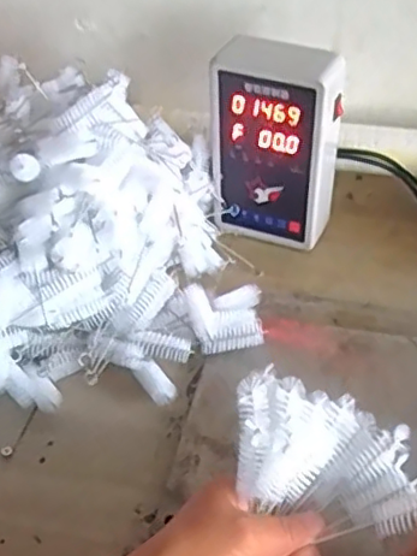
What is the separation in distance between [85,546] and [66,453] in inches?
3.23

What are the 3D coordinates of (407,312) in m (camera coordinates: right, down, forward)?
(0.189, 0.032, 0.657)

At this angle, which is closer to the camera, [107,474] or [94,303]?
[107,474]

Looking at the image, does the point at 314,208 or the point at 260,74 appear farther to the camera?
the point at 314,208

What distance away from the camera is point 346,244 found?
738 mm

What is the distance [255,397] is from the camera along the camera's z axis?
0.446 metres

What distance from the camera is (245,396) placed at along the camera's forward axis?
1.447 ft

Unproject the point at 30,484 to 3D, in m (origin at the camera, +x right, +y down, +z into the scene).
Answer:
(-0.131, 0.152, 0.519)

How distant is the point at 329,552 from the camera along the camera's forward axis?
0.442m

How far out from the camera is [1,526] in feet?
1.621

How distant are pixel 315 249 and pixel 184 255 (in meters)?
0.163

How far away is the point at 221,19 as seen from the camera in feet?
2.645

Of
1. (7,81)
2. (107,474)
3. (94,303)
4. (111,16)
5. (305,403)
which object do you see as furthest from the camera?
(111,16)

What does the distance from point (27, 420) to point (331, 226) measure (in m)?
0.375

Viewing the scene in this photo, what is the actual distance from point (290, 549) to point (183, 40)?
1.961 ft

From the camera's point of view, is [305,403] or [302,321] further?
[302,321]

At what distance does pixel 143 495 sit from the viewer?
0.505 metres

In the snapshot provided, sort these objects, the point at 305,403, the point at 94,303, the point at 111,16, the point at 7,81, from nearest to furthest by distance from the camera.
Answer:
the point at 305,403 → the point at 94,303 → the point at 7,81 → the point at 111,16

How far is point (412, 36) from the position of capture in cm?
77.0

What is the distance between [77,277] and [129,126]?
0.458ft

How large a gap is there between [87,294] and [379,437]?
0.260m

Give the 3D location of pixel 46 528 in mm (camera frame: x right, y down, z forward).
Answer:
(-114, 176, 491)

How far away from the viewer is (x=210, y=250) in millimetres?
690
